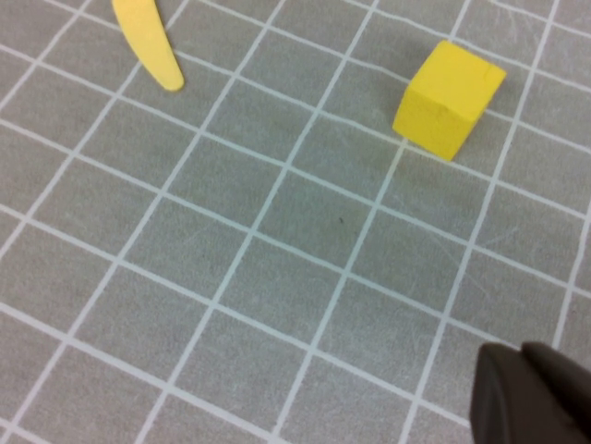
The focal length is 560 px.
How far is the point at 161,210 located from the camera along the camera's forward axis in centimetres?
26.7

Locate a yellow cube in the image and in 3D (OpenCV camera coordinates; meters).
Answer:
[450,98], at (0.072, -0.063, 0.260)

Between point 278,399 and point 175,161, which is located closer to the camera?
point 278,399

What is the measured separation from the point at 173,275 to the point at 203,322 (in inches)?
1.04

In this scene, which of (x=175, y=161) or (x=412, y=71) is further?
(x=412, y=71)

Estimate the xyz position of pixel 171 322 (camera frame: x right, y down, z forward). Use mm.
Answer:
(-54, 38, 246)

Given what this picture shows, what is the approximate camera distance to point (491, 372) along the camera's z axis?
0.347 ft

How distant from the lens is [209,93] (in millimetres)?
295

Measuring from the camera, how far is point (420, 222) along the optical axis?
0.27m

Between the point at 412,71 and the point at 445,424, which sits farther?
the point at 412,71

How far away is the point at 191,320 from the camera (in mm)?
246

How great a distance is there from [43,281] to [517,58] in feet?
0.90

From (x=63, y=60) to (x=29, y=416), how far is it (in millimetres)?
181

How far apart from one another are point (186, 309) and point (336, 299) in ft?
0.22

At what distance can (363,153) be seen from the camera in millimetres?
286

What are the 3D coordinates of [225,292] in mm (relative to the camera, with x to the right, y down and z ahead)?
(-31, 26, 252)

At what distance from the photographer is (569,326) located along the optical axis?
0.26 m

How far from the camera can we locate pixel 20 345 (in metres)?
0.24
